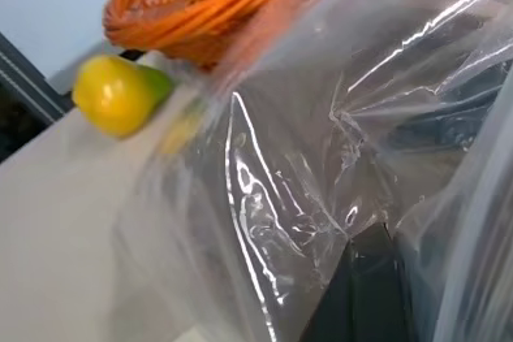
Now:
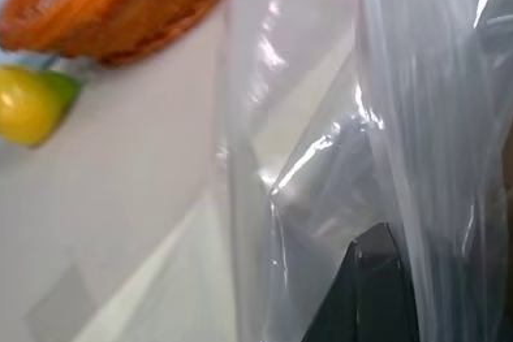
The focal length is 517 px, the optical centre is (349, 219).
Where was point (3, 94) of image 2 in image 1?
[105, 86]
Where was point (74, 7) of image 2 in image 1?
[195, 19]
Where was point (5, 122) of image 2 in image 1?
[101, 113]
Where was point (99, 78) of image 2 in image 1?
[192, 80]
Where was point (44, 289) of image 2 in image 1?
[124, 296]
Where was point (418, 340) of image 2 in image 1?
on the gripper
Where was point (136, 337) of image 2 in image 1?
out of view
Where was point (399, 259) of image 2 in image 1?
on the gripper
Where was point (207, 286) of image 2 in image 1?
out of view
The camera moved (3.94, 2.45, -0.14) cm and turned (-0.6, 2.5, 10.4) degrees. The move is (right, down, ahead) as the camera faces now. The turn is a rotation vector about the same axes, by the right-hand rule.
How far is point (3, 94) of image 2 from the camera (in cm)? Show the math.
In image 1: (105, 86)
Lens distortion: too large to triangulate
Depth ~ 37.8 cm
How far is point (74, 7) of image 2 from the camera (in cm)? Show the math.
In image 1: (195, 19)
Lens distortion: small
Corrected for the turn = (195, 19) rotated by (0.6, -2.5, -10.4) degrees = (135, 43)
Parallax in x = 135 - 74 = 61 px
Pixels from centre = 135 - 349 = -214 px
Depth = (focal length * move right - pixels from centre * move ahead) / parallax = (517 * 3.94 - (-214) * (-0.14)) / 61 = (2036.98 - 29.96) / 61 = 2007.02 / 61 = 32.9 cm
